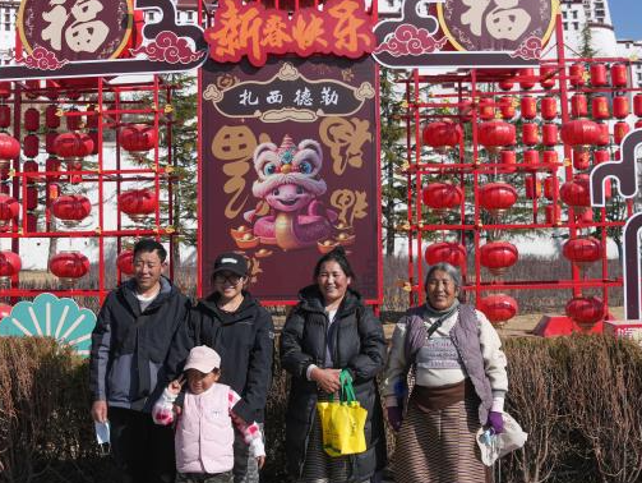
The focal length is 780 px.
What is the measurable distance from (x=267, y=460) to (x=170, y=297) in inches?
48.6

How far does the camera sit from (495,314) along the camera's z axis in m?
10.9

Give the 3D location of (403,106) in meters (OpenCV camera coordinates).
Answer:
(1.36, -2.22, 12.77)

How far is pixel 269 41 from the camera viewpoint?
9.60 metres

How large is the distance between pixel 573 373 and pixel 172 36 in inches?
274

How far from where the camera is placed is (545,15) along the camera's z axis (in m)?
10.7

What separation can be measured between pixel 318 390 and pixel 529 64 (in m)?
7.38

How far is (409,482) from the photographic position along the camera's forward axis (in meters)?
4.04

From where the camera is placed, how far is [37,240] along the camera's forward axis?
29074mm

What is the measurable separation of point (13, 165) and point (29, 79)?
1969 mm

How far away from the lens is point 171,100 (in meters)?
11.0

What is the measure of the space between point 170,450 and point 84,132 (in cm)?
872

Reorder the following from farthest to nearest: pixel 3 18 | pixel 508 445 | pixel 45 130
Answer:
1. pixel 3 18
2. pixel 45 130
3. pixel 508 445

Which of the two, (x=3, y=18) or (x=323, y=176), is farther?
(x=3, y=18)

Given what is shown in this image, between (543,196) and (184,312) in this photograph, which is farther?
(543,196)

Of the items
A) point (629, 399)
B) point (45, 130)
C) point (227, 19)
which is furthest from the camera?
point (45, 130)

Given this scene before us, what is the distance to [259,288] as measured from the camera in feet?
31.7

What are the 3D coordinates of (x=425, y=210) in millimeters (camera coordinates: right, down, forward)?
(2955, -901, 22210)

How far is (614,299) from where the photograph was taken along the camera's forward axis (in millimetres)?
17605

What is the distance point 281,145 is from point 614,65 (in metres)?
5.05

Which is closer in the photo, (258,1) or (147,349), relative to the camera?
(147,349)

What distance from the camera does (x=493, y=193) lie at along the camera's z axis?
1078 cm

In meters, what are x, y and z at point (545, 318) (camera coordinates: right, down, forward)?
(3.33, 1.13, 11.86)
